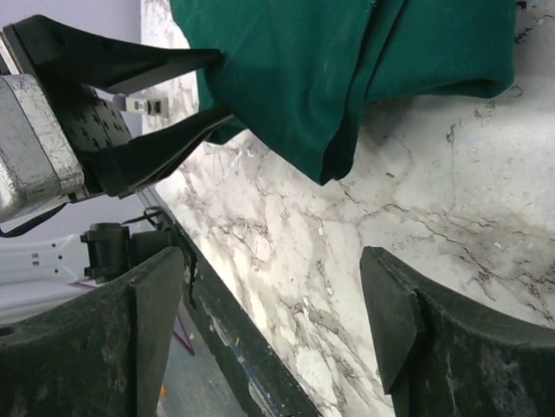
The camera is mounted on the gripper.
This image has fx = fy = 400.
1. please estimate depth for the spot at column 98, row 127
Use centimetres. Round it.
Approximately 22 centimetres.
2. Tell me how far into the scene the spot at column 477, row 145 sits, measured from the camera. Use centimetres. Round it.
I'd estimate 18 centimetres.
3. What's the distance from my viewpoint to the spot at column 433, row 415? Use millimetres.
Somewhere near 79 millimetres.
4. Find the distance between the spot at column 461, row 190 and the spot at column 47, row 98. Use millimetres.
The distance is about 197 millimetres.
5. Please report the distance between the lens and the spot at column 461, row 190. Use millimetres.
I'd estimate 195 millimetres.
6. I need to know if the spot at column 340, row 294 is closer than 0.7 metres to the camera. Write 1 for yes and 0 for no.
1
